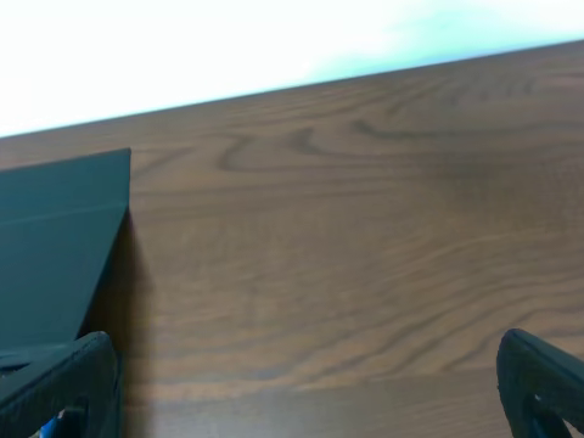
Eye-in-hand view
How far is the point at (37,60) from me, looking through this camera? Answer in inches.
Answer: 17.5 inches
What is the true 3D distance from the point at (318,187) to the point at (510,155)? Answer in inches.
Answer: 8.5 inches
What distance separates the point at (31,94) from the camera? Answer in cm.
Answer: 48.7 centimeters
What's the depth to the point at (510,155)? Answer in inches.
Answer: 16.8 inches
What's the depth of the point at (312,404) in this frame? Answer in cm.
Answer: 36.6 centimeters
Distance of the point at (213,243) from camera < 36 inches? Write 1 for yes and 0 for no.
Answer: 1
